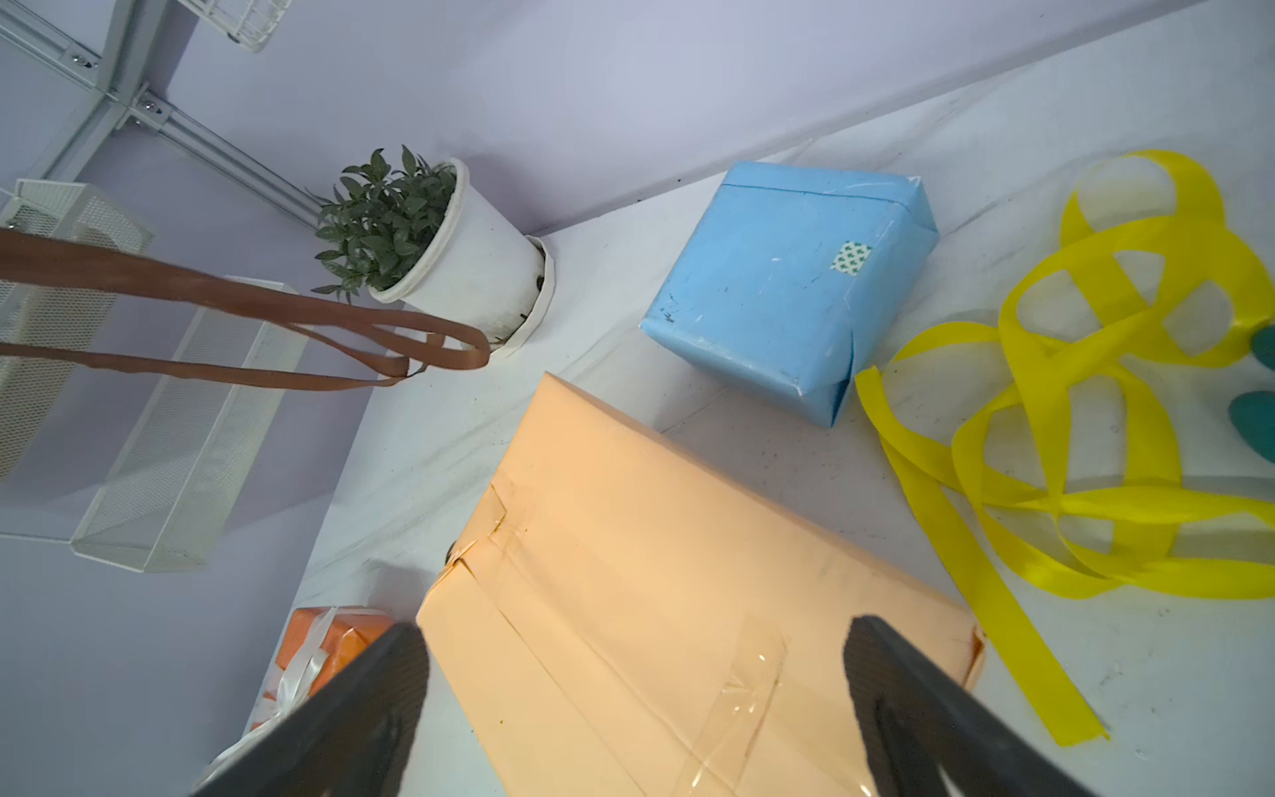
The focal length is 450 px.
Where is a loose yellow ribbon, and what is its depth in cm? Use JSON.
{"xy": [1047, 398], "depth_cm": 22.4}
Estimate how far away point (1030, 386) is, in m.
0.228
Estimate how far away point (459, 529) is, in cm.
48.6
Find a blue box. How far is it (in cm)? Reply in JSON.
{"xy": [785, 289], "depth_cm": 26.9}
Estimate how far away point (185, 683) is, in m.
0.575
